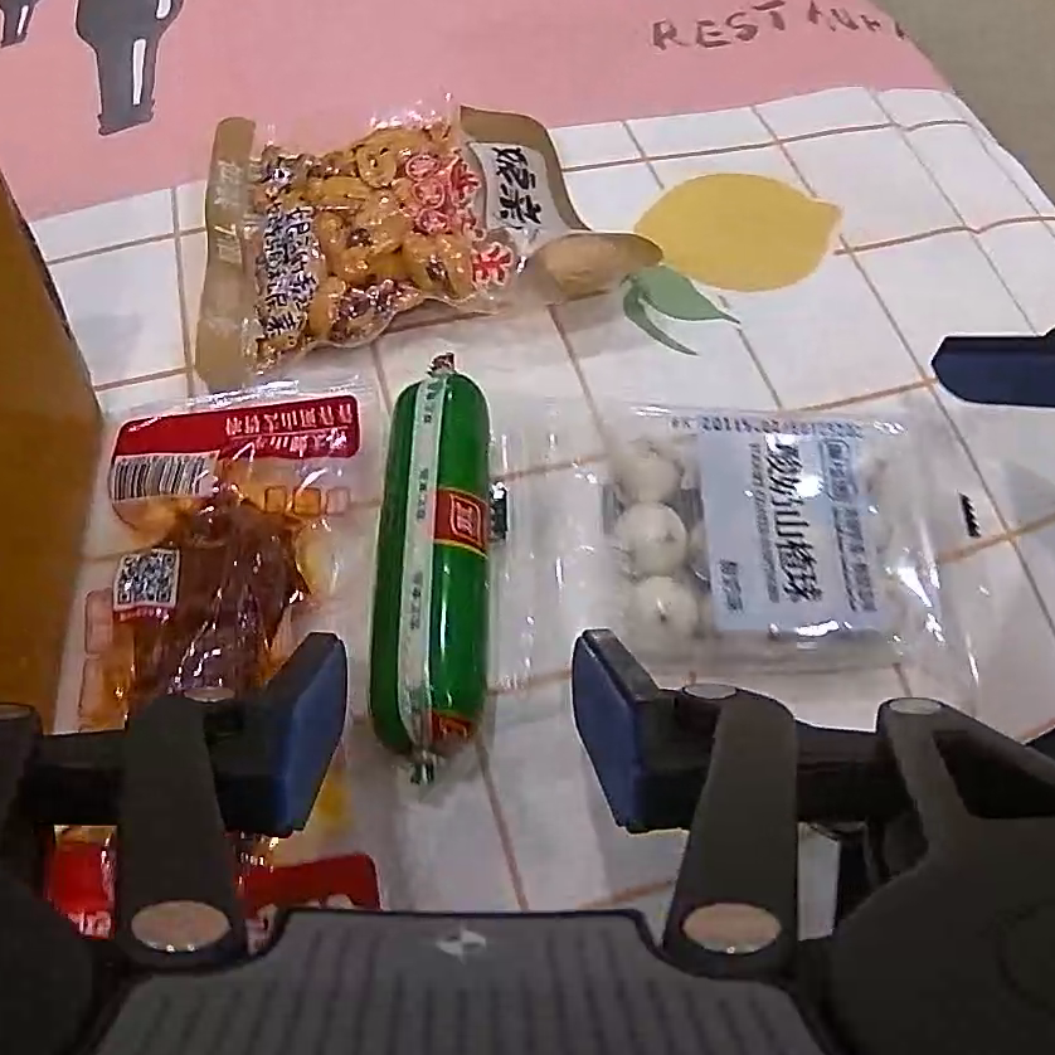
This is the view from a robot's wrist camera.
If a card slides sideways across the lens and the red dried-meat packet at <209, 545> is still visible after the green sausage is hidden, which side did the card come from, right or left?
Right
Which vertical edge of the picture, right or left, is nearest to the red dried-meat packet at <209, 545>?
Left
